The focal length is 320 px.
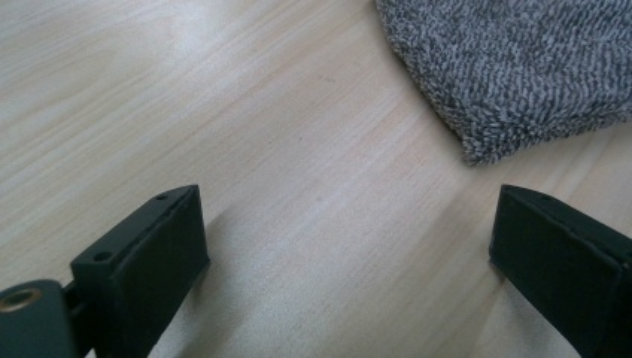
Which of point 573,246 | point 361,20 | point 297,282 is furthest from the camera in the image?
point 361,20

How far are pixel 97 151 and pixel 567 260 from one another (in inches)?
5.74

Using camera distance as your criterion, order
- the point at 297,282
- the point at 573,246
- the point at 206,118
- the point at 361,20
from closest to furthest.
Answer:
the point at 573,246, the point at 297,282, the point at 206,118, the point at 361,20

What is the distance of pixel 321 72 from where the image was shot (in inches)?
5.45

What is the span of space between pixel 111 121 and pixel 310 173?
0.268ft

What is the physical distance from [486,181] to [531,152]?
2.3 centimetres

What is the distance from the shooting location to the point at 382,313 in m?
0.095

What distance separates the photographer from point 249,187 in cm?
11.3

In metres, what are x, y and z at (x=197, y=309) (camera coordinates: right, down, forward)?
(-0.035, 0.038, 0.095)

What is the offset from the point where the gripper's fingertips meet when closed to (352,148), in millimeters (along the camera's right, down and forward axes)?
(4, -19, 7)

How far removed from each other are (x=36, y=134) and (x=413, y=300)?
148 mm

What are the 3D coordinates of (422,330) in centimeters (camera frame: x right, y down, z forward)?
(3.1, 4.3, 9.3)

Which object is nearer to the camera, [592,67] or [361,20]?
[592,67]

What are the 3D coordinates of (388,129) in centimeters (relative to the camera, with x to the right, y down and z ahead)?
(2.8, -1.9, 12.5)

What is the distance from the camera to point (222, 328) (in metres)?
0.092

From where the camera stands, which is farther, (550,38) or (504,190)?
(550,38)

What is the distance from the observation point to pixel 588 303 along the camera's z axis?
6.3 cm

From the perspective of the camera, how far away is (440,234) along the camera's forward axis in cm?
10.6

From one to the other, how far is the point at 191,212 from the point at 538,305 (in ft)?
0.282

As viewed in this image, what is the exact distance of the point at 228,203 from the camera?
0.110 metres

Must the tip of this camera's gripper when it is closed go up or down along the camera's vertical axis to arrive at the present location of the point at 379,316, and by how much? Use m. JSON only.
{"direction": "down", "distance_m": 0.033}

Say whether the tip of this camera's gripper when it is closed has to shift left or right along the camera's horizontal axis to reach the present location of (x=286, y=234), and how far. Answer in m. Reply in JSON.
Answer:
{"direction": "left", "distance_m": 0.019}

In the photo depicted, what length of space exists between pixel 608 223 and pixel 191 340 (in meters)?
0.139

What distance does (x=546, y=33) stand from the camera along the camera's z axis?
0.369 ft

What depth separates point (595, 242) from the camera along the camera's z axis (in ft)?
0.203

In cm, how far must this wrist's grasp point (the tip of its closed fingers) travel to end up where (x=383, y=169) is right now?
1.9
